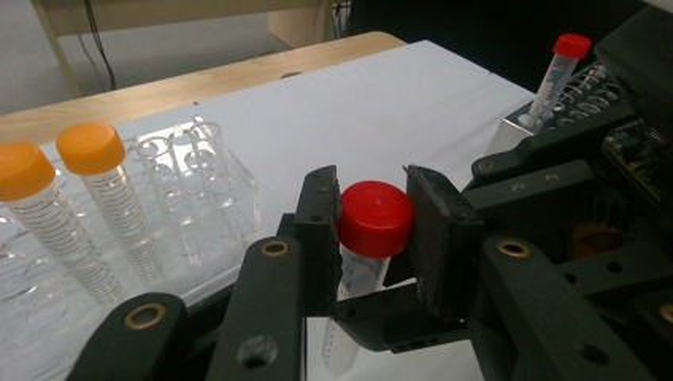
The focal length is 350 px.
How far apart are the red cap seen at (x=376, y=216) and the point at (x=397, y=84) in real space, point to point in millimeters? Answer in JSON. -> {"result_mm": 392}
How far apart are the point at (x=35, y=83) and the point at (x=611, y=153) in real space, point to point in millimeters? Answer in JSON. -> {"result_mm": 2105}
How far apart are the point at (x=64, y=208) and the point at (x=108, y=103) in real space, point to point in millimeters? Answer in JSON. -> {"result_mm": 305}
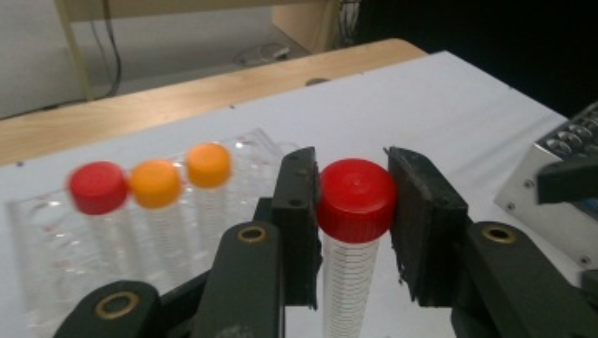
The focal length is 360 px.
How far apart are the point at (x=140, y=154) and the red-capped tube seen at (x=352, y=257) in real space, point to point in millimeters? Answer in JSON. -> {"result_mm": 289}
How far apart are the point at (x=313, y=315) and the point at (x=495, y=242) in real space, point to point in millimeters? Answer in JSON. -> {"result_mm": 199}
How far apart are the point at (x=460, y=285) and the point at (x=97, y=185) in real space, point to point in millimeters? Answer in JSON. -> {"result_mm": 132}
